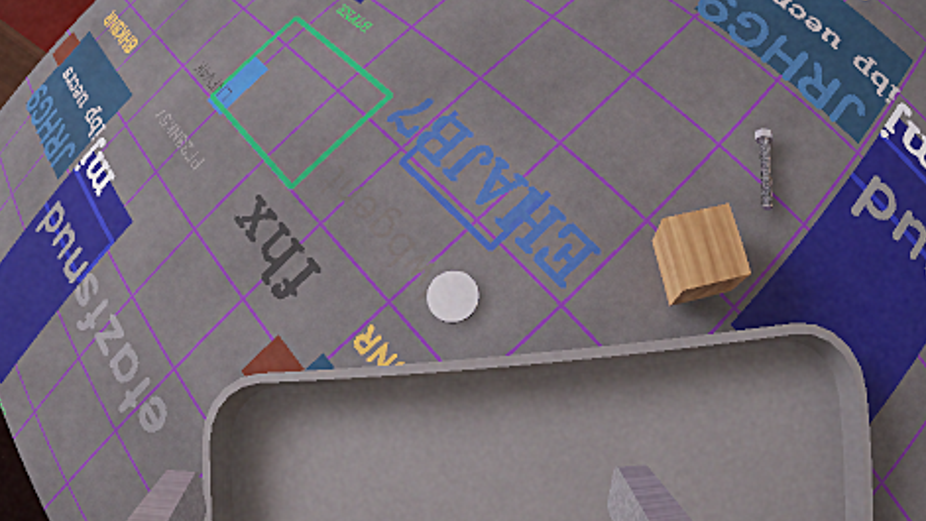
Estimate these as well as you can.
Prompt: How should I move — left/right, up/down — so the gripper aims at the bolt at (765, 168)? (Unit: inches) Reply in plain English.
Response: You'd go 6.1 inches to the right and 2.5 inches up.

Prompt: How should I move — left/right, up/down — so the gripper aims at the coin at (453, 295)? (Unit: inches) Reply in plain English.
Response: You'd go 0.8 inches to the right and 0.0 inches up.

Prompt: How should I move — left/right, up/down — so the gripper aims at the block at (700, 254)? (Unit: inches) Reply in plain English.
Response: You'd go 4.3 inches to the right and 1.2 inches up.

